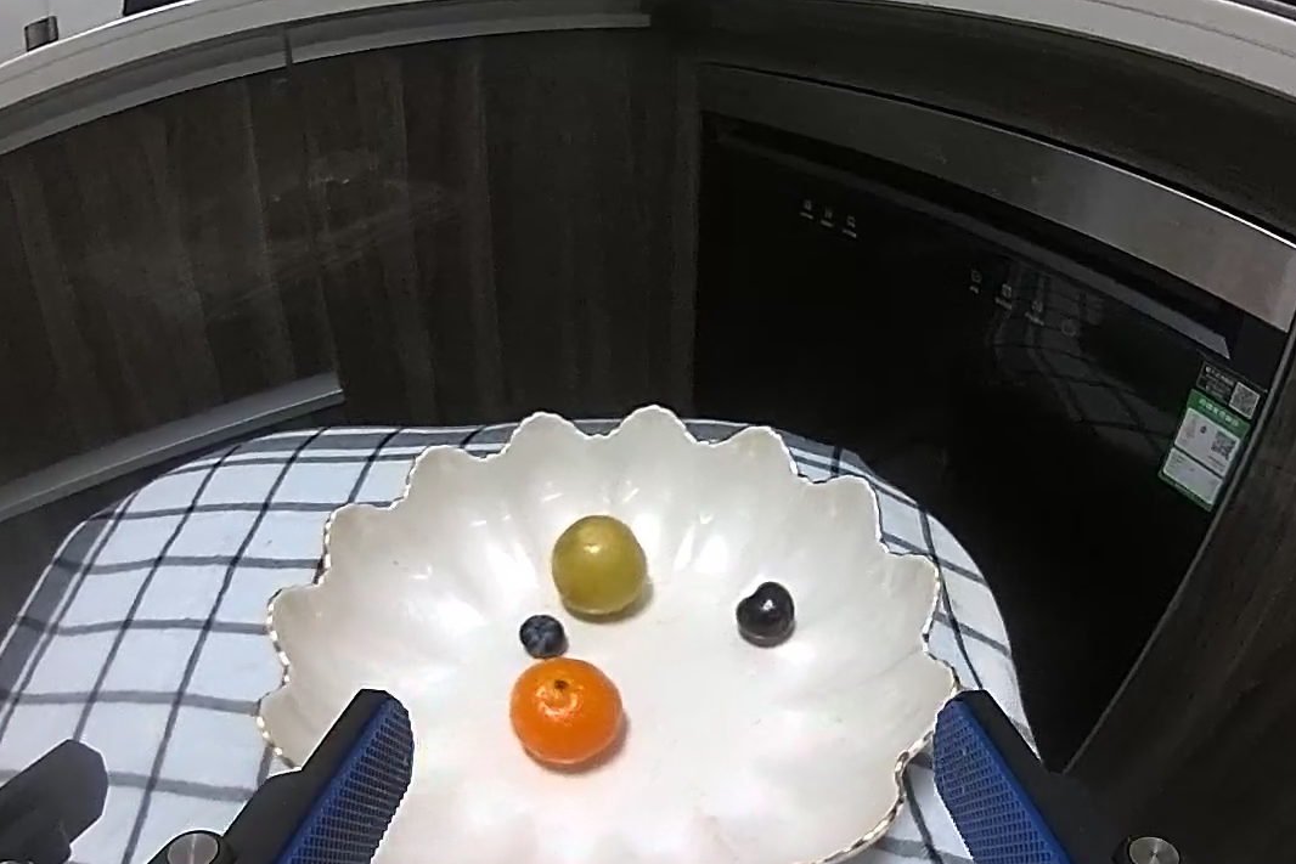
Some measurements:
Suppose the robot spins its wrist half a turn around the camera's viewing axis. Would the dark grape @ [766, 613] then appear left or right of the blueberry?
left
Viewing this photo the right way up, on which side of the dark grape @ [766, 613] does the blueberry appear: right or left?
left
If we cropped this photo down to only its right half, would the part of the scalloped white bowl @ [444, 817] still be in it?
no
